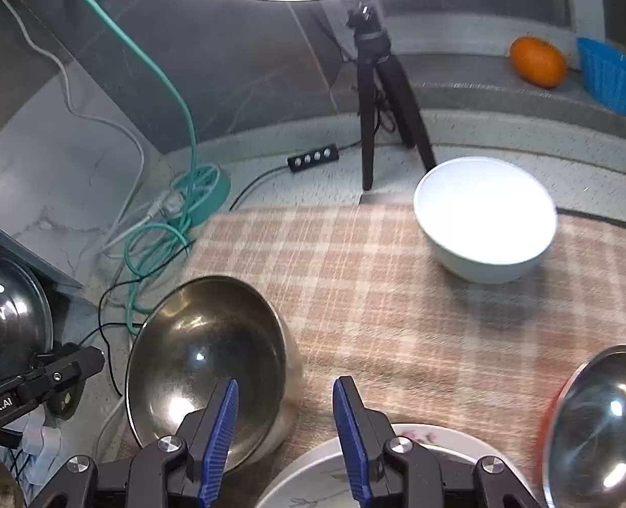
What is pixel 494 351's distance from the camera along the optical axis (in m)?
0.194

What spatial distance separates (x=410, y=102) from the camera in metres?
0.264

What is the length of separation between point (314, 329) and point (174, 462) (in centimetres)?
19.5

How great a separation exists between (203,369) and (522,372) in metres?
0.243

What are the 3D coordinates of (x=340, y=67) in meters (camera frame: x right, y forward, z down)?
(0.047, 0.409, -0.280)

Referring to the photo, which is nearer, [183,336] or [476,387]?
[476,387]

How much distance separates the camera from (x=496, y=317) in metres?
0.207

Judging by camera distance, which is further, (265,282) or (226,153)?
(226,153)

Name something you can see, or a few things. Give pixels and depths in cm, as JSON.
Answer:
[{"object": "white bowl", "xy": [482, 220], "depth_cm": 19.6}]

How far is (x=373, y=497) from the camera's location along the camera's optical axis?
0.056 meters

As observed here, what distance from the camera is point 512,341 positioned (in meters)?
0.192

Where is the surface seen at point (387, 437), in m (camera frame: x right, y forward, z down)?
(0.023, 0.078, 0.052)

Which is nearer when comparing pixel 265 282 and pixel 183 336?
pixel 183 336

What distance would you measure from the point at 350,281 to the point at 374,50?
0.209 meters

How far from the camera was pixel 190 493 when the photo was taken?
0.052 metres

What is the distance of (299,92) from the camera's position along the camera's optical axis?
1.264 feet

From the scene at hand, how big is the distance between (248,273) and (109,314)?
0.279 metres

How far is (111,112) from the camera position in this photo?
1.414 ft
